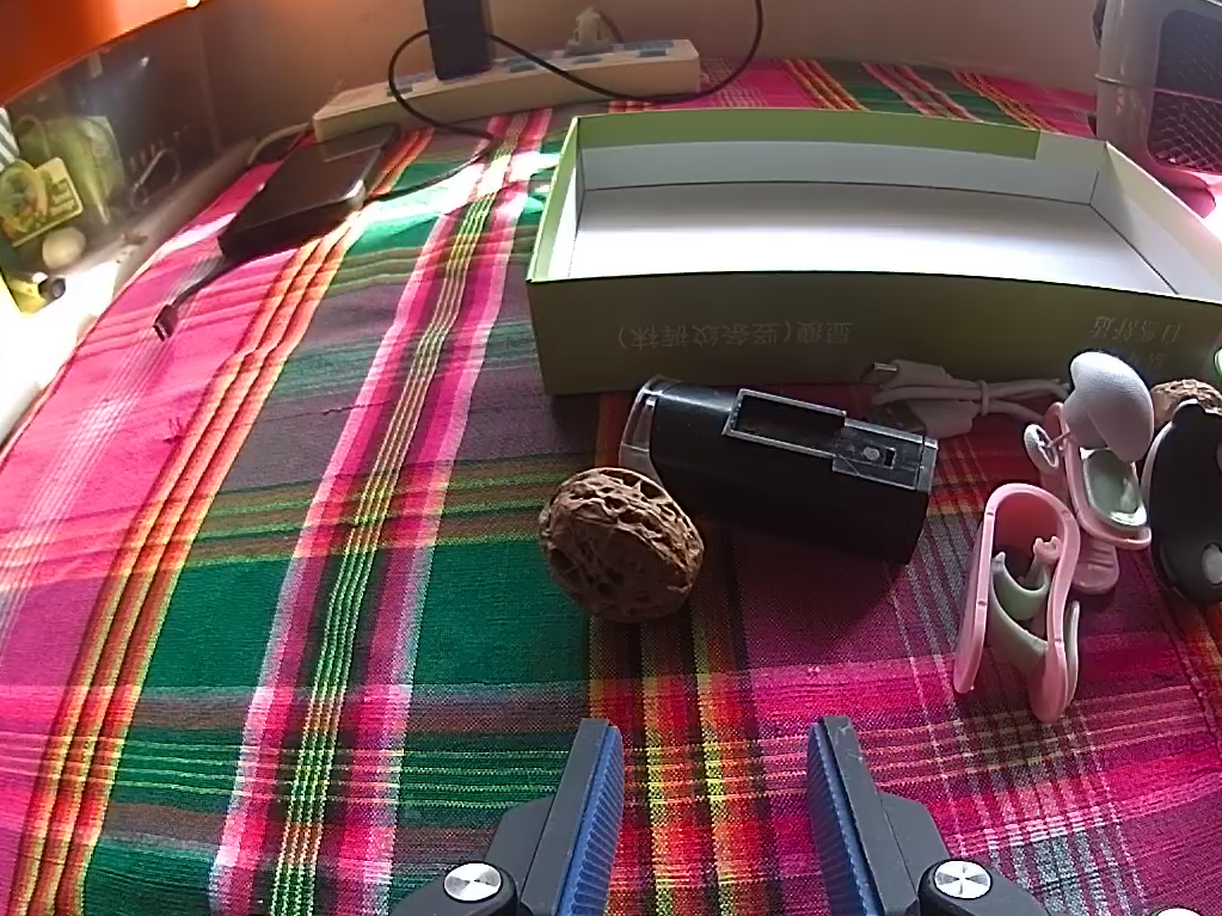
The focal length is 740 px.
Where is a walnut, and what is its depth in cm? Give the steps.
Location: (622, 548)
Endpoints: (560, 486), (680, 606)
Size in the image = sqrt((680 - 560)**2 + (606 - 486)**2) = 170 px
True size ~ 3.1 cm
Depth = focal length * true size / size in the image = 740 * 3.1 / 170 = 13.5 cm
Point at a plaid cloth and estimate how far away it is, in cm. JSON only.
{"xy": [244, 640], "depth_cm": 14.4}
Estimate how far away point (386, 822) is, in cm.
11.9
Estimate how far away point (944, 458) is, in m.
0.18
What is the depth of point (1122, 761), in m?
0.12
